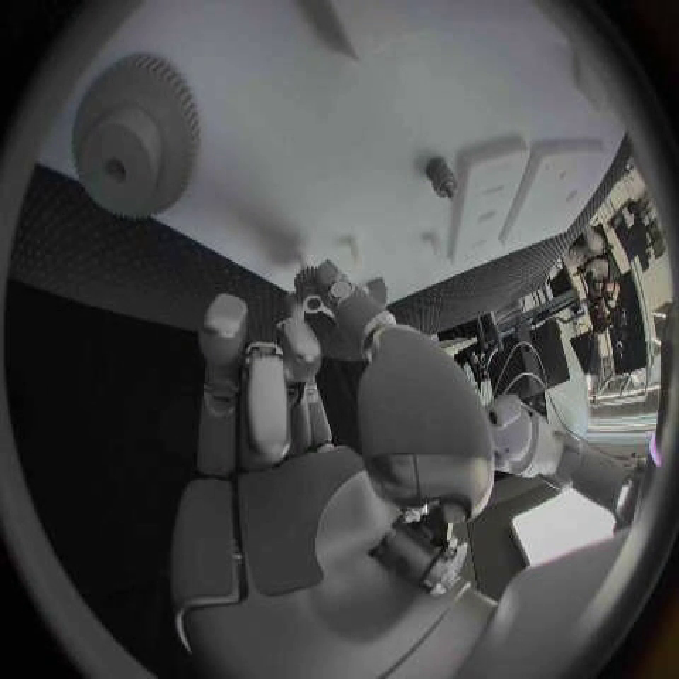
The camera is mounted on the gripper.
> What is the depth value of the spot at pixel (425, 307)? Give it in centimeters.
32.6 cm
> What's the length of the vector from the spot at pixel (236, 272) to the spot at pixel (358, 227)? Give it in centimeters.
9.9 cm
> Need depth of the spot at pixel (313, 183) from the camera. Give it in centimeters.
8.9 cm
> How far from the camera would you say the spot at pixel (229, 166) is? Give it in centimeters.
6.7 cm
> Let me check the distance from the spot at pixel (385, 157) to the spot at pixel (277, 170). Give it in centimeters.
5.6 cm
> If I drew a straight line from the spot at pixel (229, 166) to the spot at pixel (313, 183), how long would it be? Give it in centimeters.
4.4 cm
> Is the spot at pixel (236, 272) more in the foreground than the spot at pixel (277, 170)?
no
> How far does the spot at pixel (358, 227) lie from the point of view of this shot? Give it in centimeters.
12.6 cm
